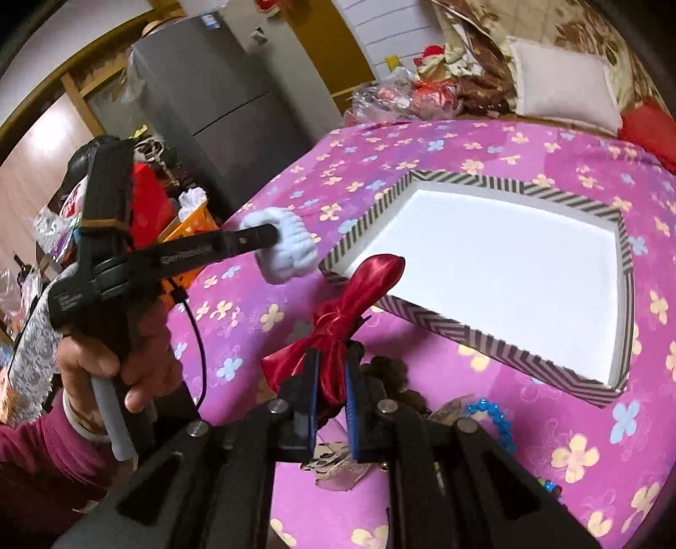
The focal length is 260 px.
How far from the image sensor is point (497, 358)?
0.170 m

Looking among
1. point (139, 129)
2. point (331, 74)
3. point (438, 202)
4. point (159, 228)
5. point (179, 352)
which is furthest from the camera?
point (331, 74)

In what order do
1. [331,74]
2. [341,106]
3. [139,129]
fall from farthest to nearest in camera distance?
1. [341,106]
2. [331,74]
3. [139,129]

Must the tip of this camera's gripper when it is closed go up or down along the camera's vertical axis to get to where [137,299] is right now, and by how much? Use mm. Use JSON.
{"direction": "up", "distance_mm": 30}

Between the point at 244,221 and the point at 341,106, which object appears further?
the point at 341,106

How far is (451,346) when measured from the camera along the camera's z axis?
0.205m

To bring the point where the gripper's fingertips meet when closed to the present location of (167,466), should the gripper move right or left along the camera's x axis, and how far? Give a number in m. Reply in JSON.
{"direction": "left", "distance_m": 0.047}

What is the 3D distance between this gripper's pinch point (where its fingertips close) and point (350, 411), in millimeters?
47

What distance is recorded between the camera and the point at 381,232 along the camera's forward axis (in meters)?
0.348

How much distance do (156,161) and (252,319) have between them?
3.402 ft

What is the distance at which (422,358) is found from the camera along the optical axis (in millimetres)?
212

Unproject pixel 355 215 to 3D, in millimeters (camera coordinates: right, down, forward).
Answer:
(49, -120, 411)

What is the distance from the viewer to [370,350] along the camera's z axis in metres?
0.242

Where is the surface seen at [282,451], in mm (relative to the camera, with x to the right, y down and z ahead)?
(-13, 50, 68)

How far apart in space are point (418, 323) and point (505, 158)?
13.76 inches

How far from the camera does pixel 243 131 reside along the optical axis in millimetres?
1126

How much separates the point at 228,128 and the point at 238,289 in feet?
3.591

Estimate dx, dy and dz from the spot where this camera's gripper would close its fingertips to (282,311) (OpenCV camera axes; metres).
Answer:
(-0.058, -0.006, 0.207)

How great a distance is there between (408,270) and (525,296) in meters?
0.136

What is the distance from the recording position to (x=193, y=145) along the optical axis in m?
1.022

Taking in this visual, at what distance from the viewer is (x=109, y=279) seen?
0.095 metres

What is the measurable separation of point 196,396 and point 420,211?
40.9cm

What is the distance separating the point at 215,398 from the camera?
0.287 meters

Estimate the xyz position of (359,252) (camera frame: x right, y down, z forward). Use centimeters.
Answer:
(4.4, -4.8, 33.4)

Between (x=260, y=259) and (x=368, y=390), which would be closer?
(x=368, y=390)

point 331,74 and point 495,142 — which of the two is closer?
point 495,142

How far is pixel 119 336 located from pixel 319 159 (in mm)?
710
